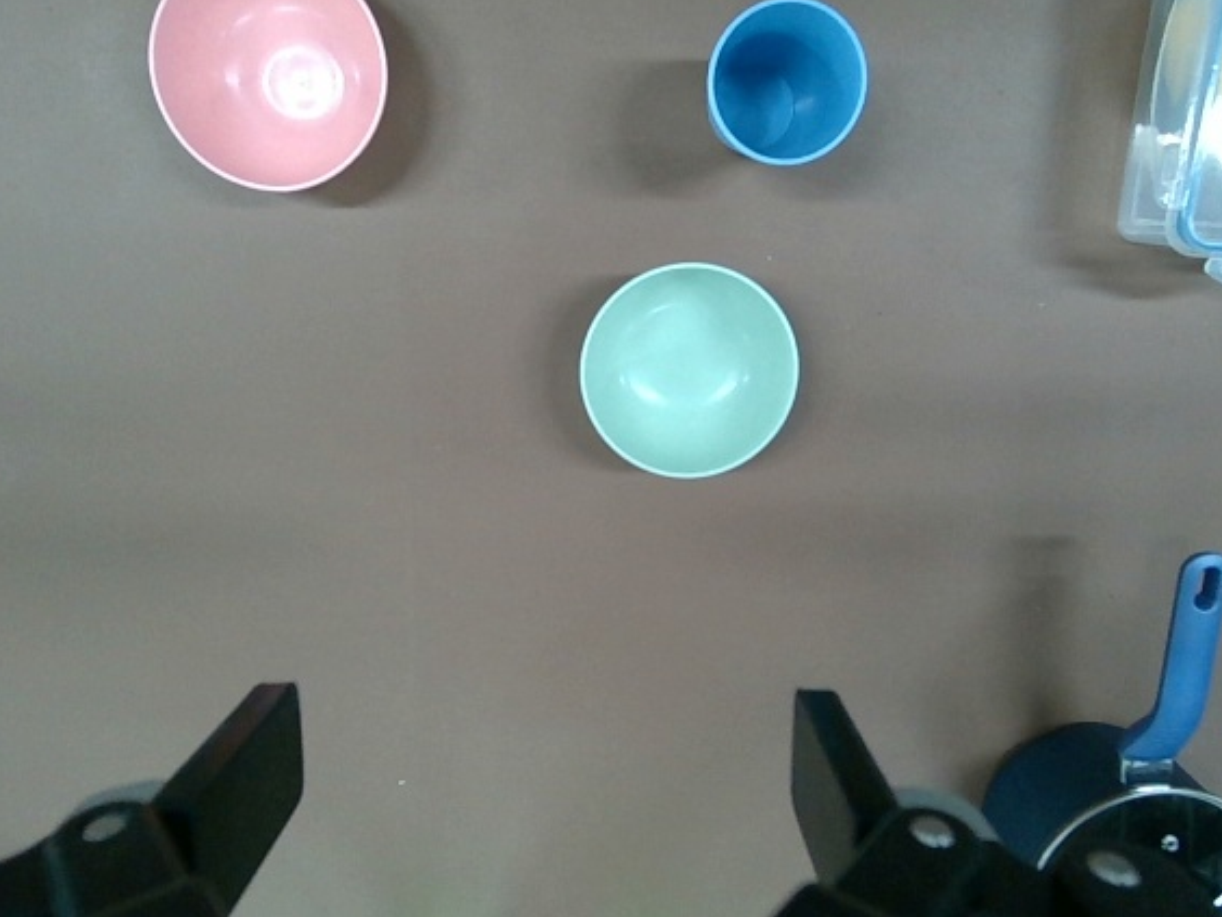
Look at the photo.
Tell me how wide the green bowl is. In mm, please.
137 mm
